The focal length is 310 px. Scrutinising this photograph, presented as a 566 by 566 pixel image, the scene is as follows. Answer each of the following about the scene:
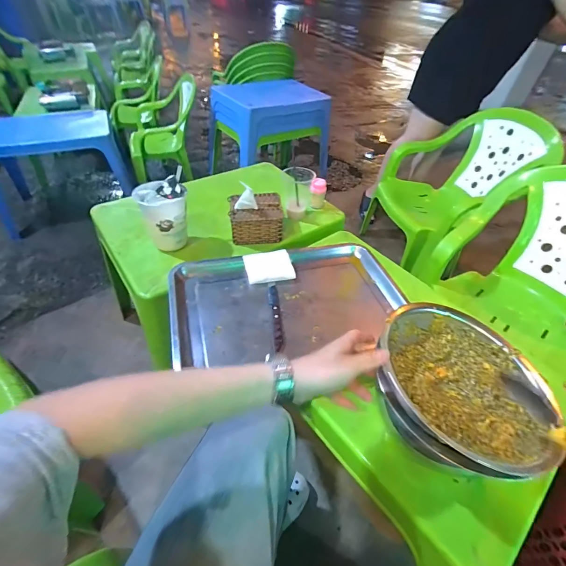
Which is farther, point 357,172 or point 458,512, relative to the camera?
point 357,172

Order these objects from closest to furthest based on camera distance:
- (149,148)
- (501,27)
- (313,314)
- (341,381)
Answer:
1. (341,381)
2. (313,314)
3. (501,27)
4. (149,148)

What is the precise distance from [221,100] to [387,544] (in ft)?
6.123

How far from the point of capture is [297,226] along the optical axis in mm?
866

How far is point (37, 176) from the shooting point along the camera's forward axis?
1.667 m

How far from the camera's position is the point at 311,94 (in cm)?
185.7

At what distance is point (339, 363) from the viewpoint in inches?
13.83

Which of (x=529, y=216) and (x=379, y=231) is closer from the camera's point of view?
(x=529, y=216)

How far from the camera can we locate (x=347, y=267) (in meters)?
0.756

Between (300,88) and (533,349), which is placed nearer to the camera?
(533,349)

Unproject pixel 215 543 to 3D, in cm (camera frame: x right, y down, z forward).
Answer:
(-8.4, 32.3, 37.9)

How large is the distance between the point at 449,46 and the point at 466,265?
100.1cm

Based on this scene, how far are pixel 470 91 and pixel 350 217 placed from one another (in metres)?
0.788

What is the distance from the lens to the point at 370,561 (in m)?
0.741

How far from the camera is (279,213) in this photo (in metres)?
0.760

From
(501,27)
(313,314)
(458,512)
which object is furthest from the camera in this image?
(501,27)

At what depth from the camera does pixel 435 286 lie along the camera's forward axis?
3.149ft

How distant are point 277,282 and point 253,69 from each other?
67.50 inches

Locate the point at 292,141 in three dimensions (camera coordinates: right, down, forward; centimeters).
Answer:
(7.4, -109.5, 236.9)

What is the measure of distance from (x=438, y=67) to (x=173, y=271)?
5.029ft

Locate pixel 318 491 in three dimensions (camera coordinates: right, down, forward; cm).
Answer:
(9.9, 57.5, 84.6)

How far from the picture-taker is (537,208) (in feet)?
3.101

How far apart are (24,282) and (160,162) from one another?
1.208m
